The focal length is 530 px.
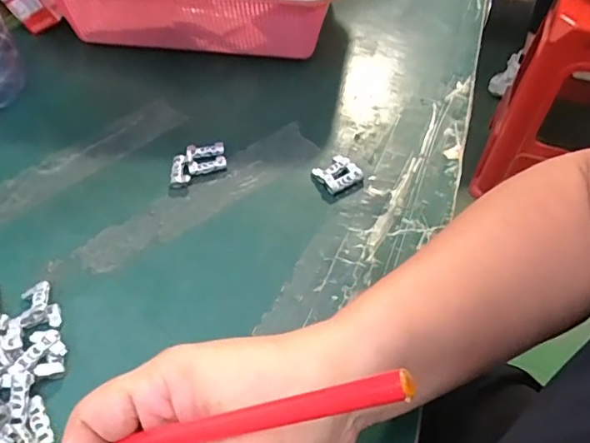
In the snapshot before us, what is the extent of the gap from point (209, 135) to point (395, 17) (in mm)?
282

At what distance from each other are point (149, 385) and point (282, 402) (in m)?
0.060

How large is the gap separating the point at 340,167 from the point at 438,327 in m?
0.201

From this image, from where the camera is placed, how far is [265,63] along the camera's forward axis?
517 mm

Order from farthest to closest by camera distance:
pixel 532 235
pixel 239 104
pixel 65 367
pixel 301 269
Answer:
pixel 239 104, pixel 301 269, pixel 65 367, pixel 532 235

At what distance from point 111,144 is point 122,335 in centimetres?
18.2

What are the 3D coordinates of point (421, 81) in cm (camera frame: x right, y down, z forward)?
(12.0, -13.3, 50.4)

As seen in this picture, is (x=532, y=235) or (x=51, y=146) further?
(x=51, y=146)

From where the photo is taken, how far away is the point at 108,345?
1.067 feet

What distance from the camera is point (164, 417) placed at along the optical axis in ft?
0.671

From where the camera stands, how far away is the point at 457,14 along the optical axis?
0.585 m

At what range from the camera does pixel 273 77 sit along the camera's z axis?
20.22 inches

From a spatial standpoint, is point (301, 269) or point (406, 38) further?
point (406, 38)

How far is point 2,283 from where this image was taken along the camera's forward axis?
35.5 cm

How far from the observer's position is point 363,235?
0.377m

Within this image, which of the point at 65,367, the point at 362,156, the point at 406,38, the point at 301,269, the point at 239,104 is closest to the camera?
the point at 65,367

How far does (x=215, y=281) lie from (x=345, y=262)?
0.088m

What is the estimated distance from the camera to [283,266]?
0.363 metres

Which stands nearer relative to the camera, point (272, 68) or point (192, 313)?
point (192, 313)

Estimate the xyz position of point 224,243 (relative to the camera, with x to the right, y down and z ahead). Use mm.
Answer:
(-50, 16, 377)

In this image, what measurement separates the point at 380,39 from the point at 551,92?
866 mm

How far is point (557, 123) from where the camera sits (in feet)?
4.877

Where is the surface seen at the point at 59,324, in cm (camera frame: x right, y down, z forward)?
(-14.6, 6.4, 32.9)
